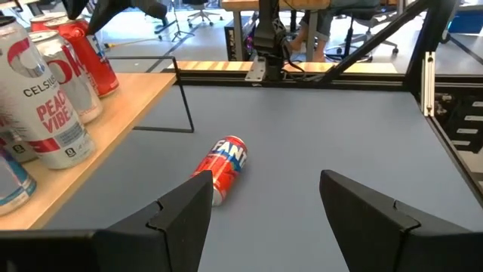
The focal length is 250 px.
- A vertical line sweeps across the photo from left to right. Which does it reach last, the red can at [223, 161] or the tall can at [54, 47]?
A: the red can
B: the tall can
- A
- If pixel size alone were used to judge real size, would that method underestimate or overestimate the red can at [223, 161] relative to the slim can at [17, 182]?
A: underestimate
B: overestimate
- A
- Which side of the red can at [223, 161], left or right from the camera's view, is farther from the slim can at [17, 182] for a hand to reach in?
A: left
B: right
- B
- Taking the gripper as zero, is the slim can at [17, 182]'s sideways error toward the camera's right or left?
A: right
B: left
- B
- If you crop this photo a little at a time from the bottom edge, which of the tall can at [54, 47] or the red can at [223, 161] gets cut off first?
A: the red can
B: the tall can
- A
